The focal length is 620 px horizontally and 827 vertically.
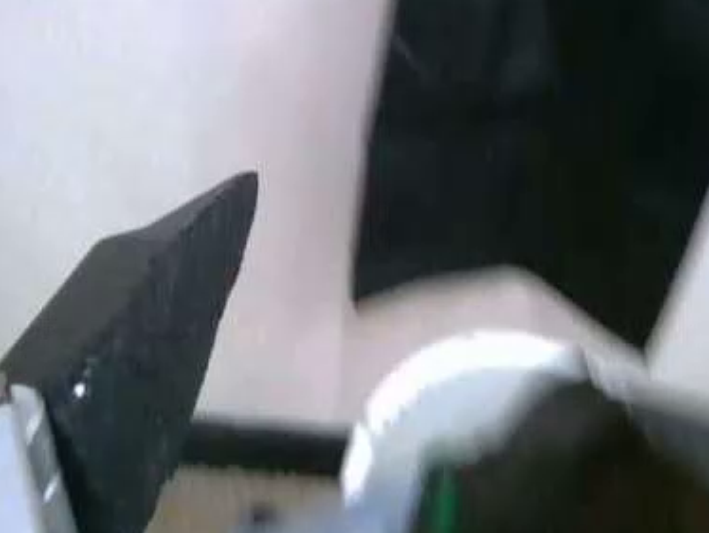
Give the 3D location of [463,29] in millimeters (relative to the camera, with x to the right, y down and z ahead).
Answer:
(76, -123, 413)

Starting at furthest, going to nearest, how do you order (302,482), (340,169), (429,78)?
(302,482) → (340,169) → (429,78)

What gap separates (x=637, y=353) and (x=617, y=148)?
150mm

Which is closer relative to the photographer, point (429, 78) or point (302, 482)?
point (429, 78)

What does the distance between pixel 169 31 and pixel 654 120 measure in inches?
14.48

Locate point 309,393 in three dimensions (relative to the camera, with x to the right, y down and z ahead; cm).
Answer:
(-3.9, 9.0, 60.8)

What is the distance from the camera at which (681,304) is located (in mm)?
570

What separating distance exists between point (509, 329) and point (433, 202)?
0.162 m

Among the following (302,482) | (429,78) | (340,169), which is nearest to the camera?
(429,78)

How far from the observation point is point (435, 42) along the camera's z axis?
1.356 feet

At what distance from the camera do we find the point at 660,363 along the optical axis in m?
0.601

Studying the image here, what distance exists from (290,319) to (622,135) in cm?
30.9

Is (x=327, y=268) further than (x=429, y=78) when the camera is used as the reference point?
Yes

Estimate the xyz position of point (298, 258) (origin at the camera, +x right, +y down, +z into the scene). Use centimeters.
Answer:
(-4.5, -0.6, 54.4)

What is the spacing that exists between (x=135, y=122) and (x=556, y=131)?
32.3 centimetres

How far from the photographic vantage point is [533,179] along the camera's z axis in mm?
477

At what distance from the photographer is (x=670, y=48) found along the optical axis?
0.418m

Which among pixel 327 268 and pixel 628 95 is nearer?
pixel 628 95

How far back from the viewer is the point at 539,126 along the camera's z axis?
1.490 ft

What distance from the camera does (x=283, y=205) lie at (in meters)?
0.523

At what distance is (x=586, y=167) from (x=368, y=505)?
0.865ft

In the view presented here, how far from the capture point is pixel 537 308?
1.862 ft

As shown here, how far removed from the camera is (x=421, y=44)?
0.413 m
